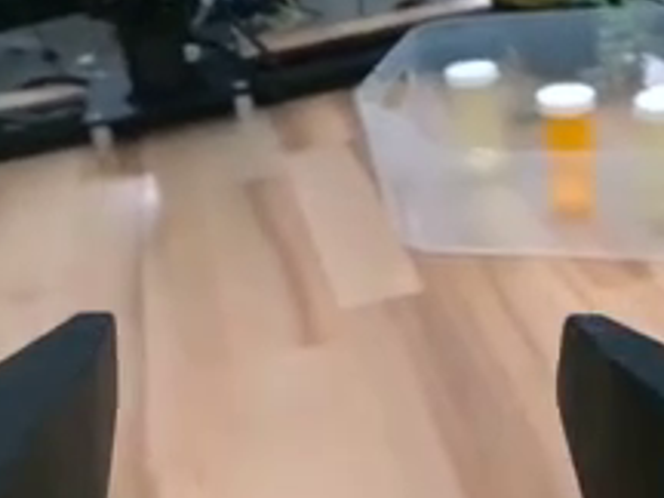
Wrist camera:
> Which is the more faraway one, the spot at (256, 69) or the spot at (385, 164)?
I'd go with the spot at (256, 69).
> So how far is the spot at (604, 201) from the spot at (109, 339)?
Best guess: 0.385 metres.
> Please give distance of the spot at (385, 164) from the spot at (305, 462).
~0.169 metres
> Along the viewing direction, how far away is the spot at (305, 462)?
Roughly 0.378 metres.
> How far is the spot at (109, 339) from me, looking through this camera?
0.098 metres from the camera.
> Please report the distance between the lens and the spot at (407, 164).
0.484 metres from the camera.
> The spot at (604, 201) is how far from the camera?
That's 0.454 metres.
> Report the depth value at the spot at (634, 195).
About 0.447 metres.
